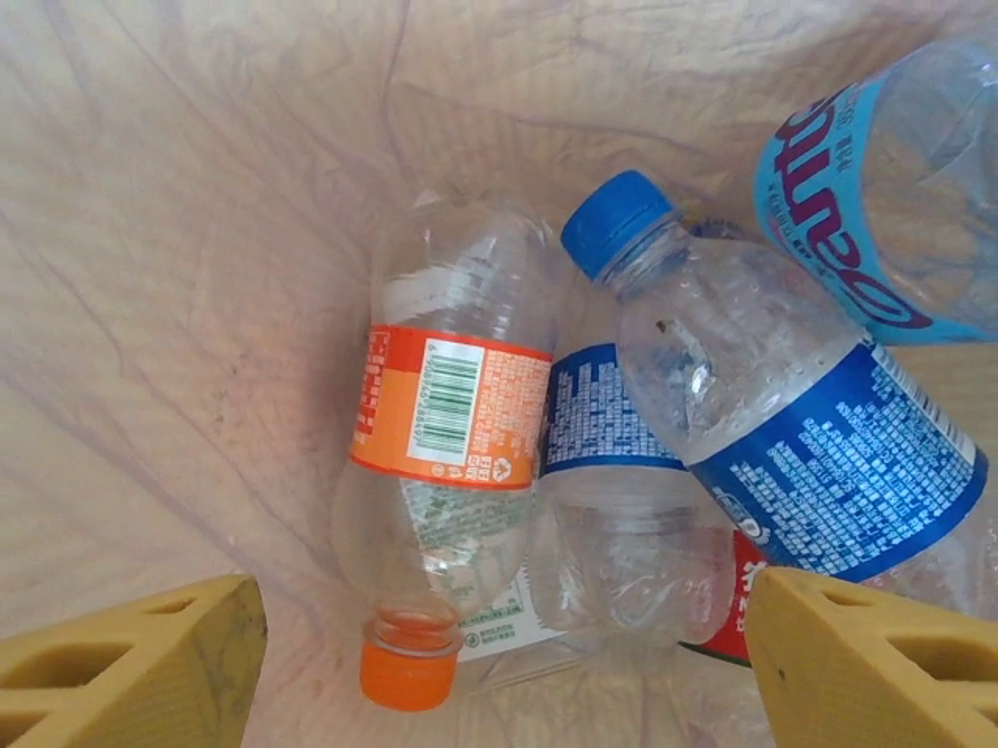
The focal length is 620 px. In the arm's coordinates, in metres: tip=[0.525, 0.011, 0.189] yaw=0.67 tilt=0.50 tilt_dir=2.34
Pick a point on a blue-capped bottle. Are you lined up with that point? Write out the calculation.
Blue-capped bottle: at (749, 405)
Going straight down, the gripper lands at: (521, 509)
Offset right in the image ~ 0.055 m
Offset up in the image ~ 0.029 m
Image right, in the arm's axes = (cos(yaw), sin(yaw)) = (cos(0.67), sin(0.67)) = (0.784, 0.621)
Image up, in the arm's axes = (-sin(yaw), cos(yaw)) = (-0.621, 0.784)
Move = offset right * image right + offset up * image up = 0.055 * (0.784, 0.621) + 0.029 * (-0.621, 0.784) = (0.025, 0.057) m
Goal = tip + move = (0.525, 0.011) + (0.025, 0.057) = (0.550, 0.068) m
Distance to move = sqrt(0.025**2 + 0.057**2) = 0.062 m
Lined up (within 0.02 m)? 0.062 >= 0.02, so no
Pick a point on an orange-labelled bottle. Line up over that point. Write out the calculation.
Orange-labelled bottle: at (451, 421)
Going straight down, the gripper lands at: (521, 509)
Offset right in the image ~ -0.018 m
Offset up in the image ~ 0.026 m
Image right, in the arm's axes = (cos(yaw), sin(yaw)) = (cos(0.67), sin(0.67)) = (0.784, 0.621)
Image up, in the arm's axes = (-sin(yaw), cos(yaw)) = (-0.621, 0.784)
Move = offset right * image right + offset up * image up = -0.018 * (0.784, 0.621) + 0.026 * (-0.621, 0.784) = (-0.030, 0.009) m
Goal = tip + move = (0.525, 0.011) + (-0.030, 0.009) = (0.495, 0.020) m
Distance to move = sqrt((-0.030)**2 + 0.009**2) = 0.031 m
Lined up before the move (within 0.02 m)? 0.031 >= 0.02, so no
